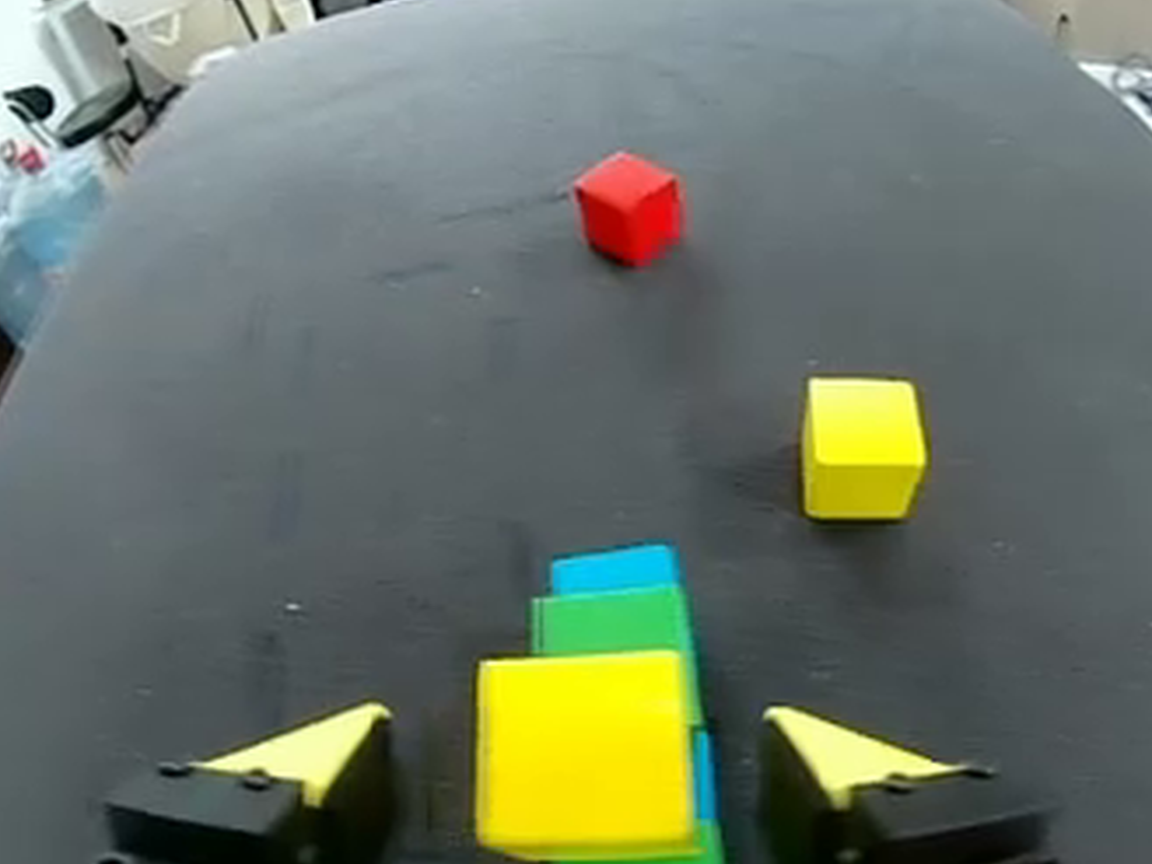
If objects in the photo were listed from top to bottom, which of the red cube seen at (628, 197) or the yellow cube seen at (863, 435) would come later?
the yellow cube
In a mirrored copy of this image, which would be further left, the red cube seen at (628, 197) or the yellow cube seen at (863, 435)?
the yellow cube
Measuring each object's horizontal distance from the right edge of the image, which is farther, the red cube seen at (628, 197) or the yellow cube seen at (863, 435)?
the red cube
